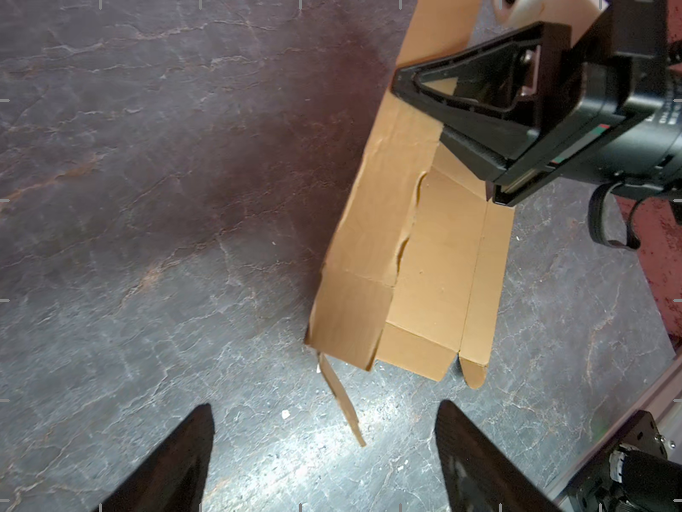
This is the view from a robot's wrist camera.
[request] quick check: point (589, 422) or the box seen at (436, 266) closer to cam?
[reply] the box seen at (436, 266)
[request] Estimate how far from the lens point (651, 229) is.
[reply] 53.8 cm
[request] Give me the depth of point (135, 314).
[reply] 22.5 cm
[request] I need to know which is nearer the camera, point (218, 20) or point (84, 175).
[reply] point (84, 175)
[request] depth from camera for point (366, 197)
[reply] 15.6 cm
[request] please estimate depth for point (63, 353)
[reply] 20.3 cm
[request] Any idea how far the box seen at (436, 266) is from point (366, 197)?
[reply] 20.6 cm
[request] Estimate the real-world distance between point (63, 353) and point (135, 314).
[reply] 5.2 cm
